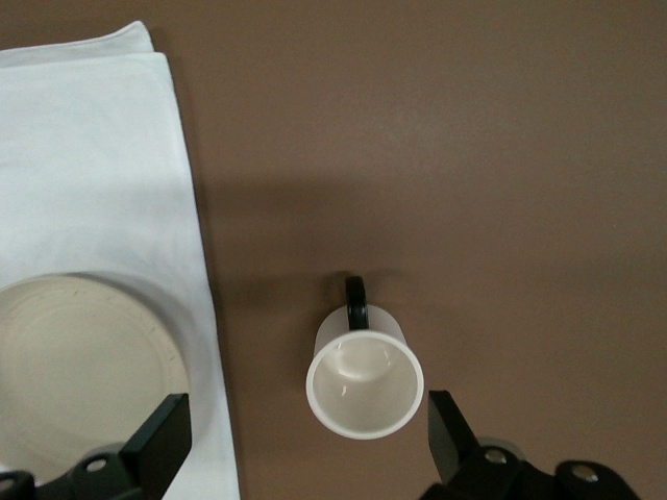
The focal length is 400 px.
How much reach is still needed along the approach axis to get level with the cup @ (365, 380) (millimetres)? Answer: 226mm
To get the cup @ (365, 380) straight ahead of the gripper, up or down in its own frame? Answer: Down
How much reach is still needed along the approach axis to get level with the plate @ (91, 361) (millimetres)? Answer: 234mm
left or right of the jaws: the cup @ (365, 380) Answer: Right
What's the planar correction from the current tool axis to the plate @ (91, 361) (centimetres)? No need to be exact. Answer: Left: 23cm, then down: 8cm
